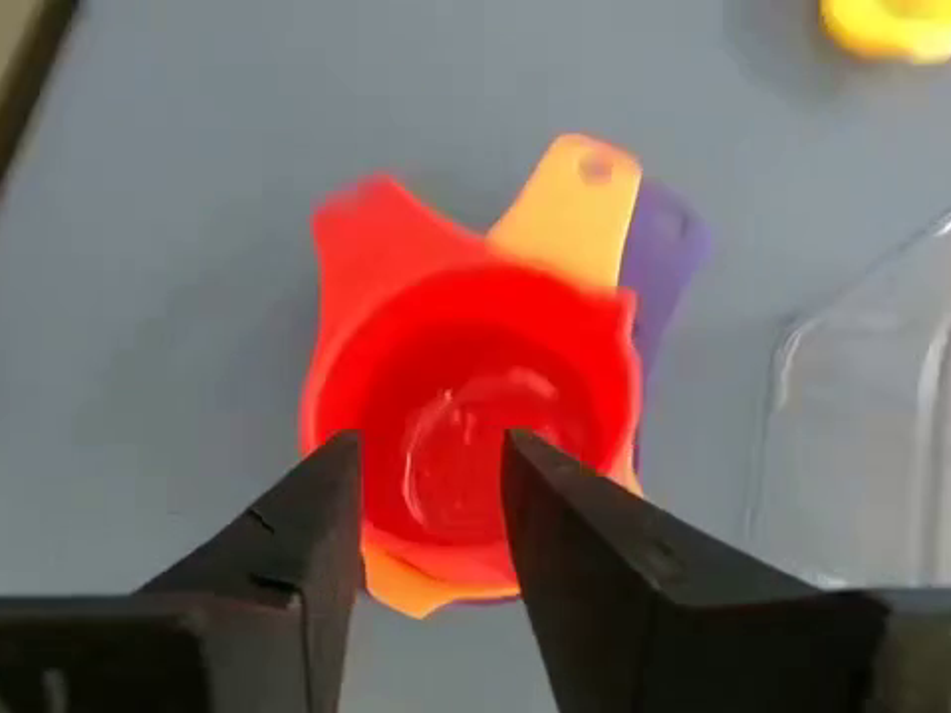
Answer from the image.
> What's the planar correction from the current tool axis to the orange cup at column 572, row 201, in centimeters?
right 3.6 centimetres, up 3.6 centimetres
